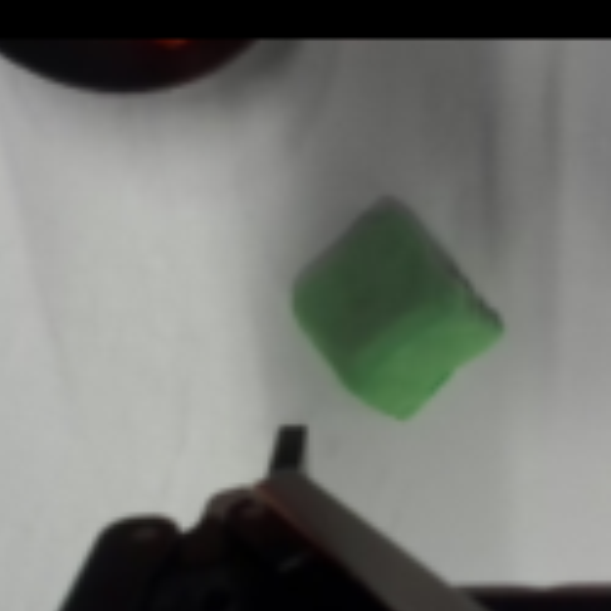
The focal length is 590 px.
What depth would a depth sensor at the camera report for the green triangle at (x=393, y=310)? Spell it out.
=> Two hundred ninety millimetres
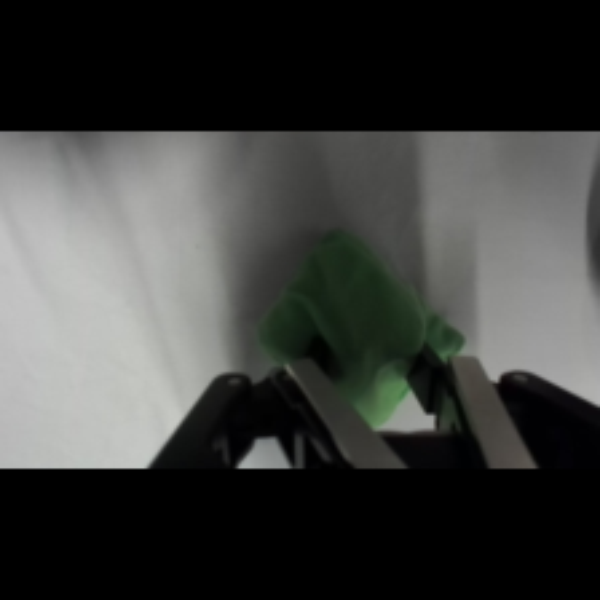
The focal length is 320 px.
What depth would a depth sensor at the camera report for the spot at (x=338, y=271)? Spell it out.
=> One hundred forty-three millimetres
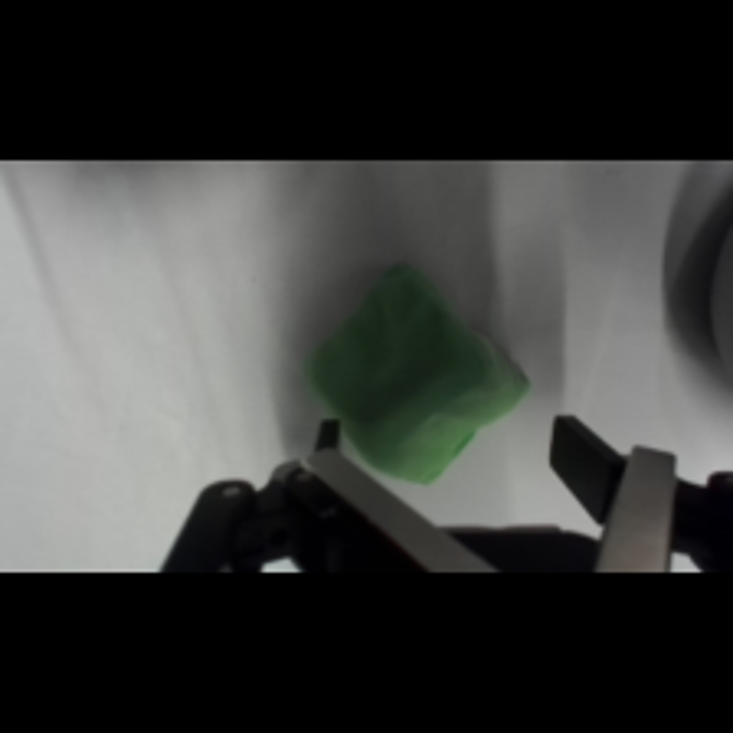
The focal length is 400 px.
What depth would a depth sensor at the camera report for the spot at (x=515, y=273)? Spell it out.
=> One hundred ninety-seven millimetres
